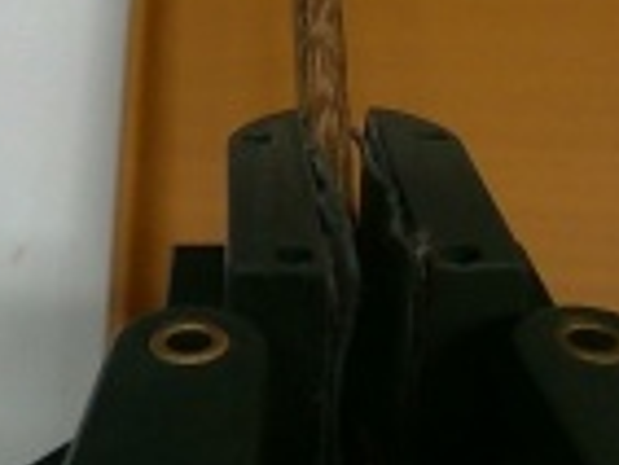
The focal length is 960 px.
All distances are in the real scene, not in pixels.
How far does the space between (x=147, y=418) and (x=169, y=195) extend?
0.098 meters

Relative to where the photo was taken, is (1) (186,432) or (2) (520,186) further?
(2) (520,186)

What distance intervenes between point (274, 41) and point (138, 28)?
0.029 metres

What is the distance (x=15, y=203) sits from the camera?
160 mm

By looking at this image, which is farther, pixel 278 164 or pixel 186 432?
pixel 278 164

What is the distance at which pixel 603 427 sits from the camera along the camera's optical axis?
65 mm

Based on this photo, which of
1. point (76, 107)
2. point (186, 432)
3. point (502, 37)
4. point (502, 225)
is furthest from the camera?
point (502, 37)

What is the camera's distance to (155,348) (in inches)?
2.85

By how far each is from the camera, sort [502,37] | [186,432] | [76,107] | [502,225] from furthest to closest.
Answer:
[502,37], [76,107], [502,225], [186,432]

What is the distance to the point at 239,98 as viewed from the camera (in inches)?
6.84

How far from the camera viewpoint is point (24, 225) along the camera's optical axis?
158mm

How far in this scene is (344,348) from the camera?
89mm

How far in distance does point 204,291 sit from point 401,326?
0.061 ft

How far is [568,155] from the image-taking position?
7.11 inches

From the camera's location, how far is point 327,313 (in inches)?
3.10

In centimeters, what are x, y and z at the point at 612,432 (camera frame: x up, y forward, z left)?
(-1.3, 6.4, -2.0)

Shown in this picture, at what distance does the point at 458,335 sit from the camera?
0.258ft

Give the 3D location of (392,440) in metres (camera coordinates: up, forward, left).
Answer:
(-0.018, 0.083, -0.007)

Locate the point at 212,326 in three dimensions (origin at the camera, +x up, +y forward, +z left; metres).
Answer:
(-0.007, 0.074, 0.008)

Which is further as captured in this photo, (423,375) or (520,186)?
(520,186)
